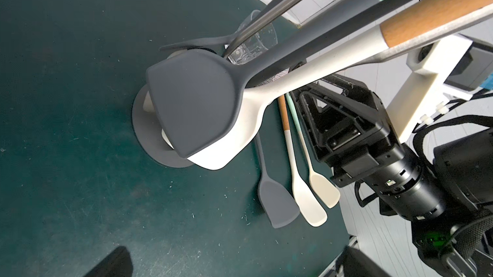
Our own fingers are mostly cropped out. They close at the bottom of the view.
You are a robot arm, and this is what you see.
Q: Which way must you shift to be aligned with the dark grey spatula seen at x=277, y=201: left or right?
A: Right
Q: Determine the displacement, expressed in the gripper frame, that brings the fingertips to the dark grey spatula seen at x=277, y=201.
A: Right: 0.083 m / down: 0.221 m / forward: 0.275 m
